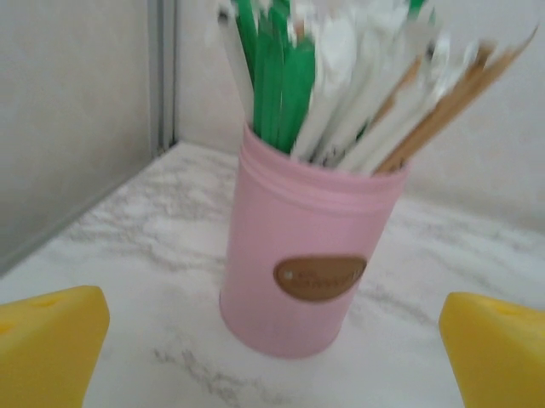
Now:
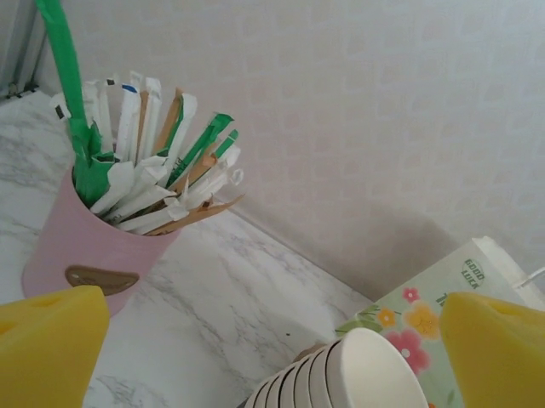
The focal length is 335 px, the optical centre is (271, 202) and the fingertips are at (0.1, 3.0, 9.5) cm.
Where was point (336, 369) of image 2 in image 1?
out of view
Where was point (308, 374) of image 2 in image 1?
out of view
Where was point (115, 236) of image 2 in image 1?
[331, 190]
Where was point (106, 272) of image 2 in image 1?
[327, 258]
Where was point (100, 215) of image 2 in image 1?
[306, 158]
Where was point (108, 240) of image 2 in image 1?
[322, 201]
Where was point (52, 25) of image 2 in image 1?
out of view
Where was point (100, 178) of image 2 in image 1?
[303, 71]
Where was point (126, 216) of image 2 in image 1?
[343, 146]
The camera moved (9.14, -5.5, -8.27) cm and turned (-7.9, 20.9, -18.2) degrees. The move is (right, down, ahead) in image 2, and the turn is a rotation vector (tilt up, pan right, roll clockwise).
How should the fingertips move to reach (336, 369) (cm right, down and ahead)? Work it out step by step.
In image 1: out of view, so can't triangulate
Depth ~ 21.7 cm
Right of the camera ~ 4.2 cm
Down from the camera ~ 11.0 cm
Offset = (right, down, depth) - fingertips = (4.2, 11.0, 21.7) - (0.1, 3.0, 9.5) = (4.1, 8.0, 12.2) cm
Is that point where the fingertips would close? no
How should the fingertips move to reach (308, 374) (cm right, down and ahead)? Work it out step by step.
In image 1: out of view, so can't triangulate
Depth ~ 22.6 cm
Right of the camera = (x - centre x) * depth / focal length = (308 - 271) * 22.6 / 335 = 2.5 cm
Down from the camera = (y - centre y) * depth / focal length = (374 - 202) * 22.6 / 335 = 11.6 cm
Offset = (right, down, depth) - fingertips = (2.5, 11.6, 22.6) - (0.1, 3.0, 9.5) = (2.4, 8.6, 13.1) cm
Is that point where the fingertips would close? no
